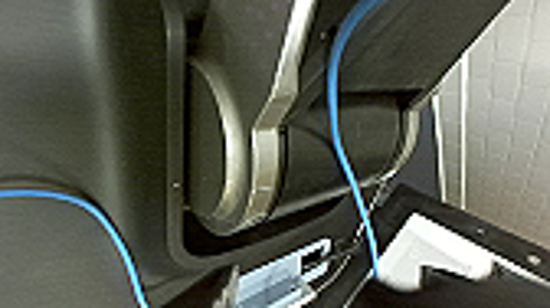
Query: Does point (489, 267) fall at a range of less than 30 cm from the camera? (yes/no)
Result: No.
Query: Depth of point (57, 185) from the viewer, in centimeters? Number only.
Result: 17.8
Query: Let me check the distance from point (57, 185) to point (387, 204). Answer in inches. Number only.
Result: 34.7
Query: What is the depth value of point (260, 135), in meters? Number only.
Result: 0.148
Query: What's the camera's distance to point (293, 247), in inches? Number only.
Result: 13.2
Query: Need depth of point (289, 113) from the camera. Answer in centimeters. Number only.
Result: 14.7
